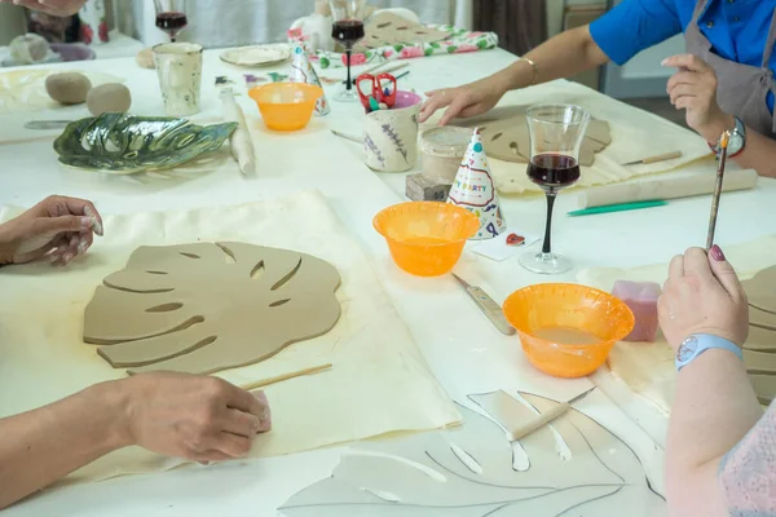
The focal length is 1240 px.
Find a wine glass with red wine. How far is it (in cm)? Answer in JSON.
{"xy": [554, 169], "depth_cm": 146.0}
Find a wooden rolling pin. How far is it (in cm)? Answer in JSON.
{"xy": [665, 189], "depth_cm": 167.8}
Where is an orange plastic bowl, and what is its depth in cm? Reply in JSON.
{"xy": [567, 321], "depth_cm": 133.9}
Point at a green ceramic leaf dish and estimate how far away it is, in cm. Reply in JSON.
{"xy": [136, 142], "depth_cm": 184.6}
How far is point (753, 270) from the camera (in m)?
1.466
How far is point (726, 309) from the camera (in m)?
1.214
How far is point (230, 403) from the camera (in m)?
1.177
